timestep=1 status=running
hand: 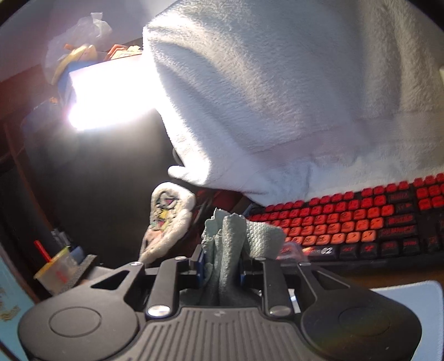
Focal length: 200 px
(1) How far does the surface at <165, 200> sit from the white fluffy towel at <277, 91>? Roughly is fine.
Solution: roughly 258 mm
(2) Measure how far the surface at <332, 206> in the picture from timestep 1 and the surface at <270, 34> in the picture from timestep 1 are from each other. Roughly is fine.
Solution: roughly 241 mm
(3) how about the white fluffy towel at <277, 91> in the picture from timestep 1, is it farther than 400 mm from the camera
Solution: no
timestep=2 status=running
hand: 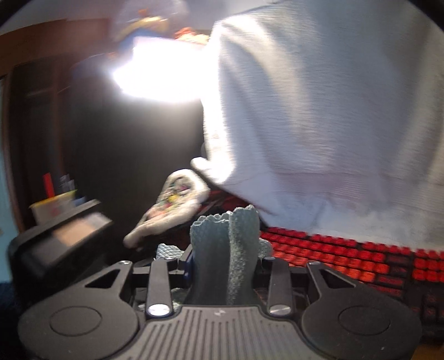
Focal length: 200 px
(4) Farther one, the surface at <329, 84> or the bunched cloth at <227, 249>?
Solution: the surface at <329, 84>
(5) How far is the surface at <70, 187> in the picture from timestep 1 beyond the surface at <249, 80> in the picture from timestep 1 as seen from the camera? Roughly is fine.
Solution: roughly 75 mm
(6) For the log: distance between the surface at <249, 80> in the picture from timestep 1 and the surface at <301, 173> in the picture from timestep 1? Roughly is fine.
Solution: roughly 171 mm
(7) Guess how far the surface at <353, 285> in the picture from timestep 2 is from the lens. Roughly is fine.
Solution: roughly 62 mm
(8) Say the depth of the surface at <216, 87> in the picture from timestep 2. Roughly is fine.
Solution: roughly 321 mm
